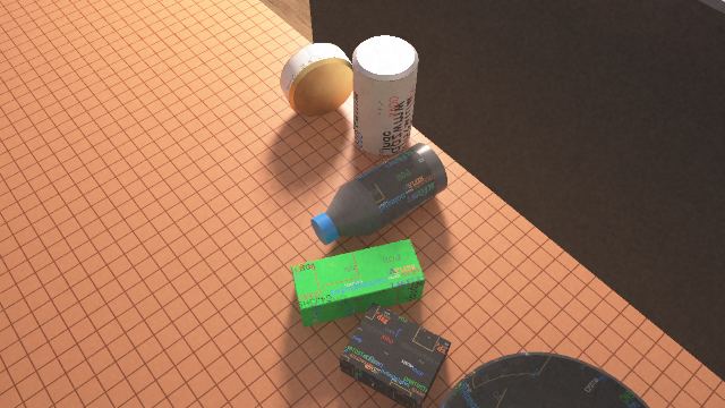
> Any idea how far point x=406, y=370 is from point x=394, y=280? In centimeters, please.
8.0 cm
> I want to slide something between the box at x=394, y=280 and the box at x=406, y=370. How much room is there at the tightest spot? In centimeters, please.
0.6 cm
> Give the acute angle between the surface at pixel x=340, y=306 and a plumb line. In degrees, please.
1°
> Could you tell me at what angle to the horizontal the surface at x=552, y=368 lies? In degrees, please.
78°
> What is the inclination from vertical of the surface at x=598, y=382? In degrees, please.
7°
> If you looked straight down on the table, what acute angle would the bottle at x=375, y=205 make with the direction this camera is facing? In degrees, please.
55°
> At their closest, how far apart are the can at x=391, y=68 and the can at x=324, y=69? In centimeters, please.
2.5 cm
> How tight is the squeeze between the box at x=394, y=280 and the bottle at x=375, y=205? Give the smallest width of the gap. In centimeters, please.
2.2 cm
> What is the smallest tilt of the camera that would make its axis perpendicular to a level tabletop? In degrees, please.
34°
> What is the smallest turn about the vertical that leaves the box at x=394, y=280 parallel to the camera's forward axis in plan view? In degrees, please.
75°
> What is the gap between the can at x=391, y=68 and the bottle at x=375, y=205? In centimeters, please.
2.3 cm
